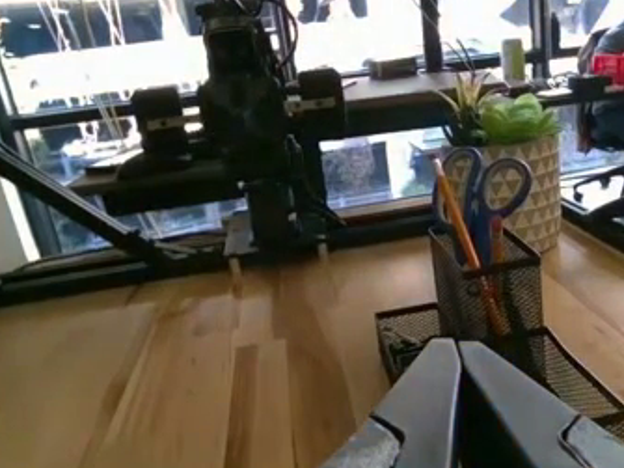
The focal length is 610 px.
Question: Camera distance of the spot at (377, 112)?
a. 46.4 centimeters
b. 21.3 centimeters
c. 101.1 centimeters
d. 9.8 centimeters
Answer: c

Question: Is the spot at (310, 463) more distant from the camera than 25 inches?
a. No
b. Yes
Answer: a

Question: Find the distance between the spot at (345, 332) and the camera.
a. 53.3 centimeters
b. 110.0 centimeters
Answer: a

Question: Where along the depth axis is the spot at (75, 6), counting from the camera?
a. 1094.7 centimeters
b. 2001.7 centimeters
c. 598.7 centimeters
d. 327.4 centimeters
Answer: d

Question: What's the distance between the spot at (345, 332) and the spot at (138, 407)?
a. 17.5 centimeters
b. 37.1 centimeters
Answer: a

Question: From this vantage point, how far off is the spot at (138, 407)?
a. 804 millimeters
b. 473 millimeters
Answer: b

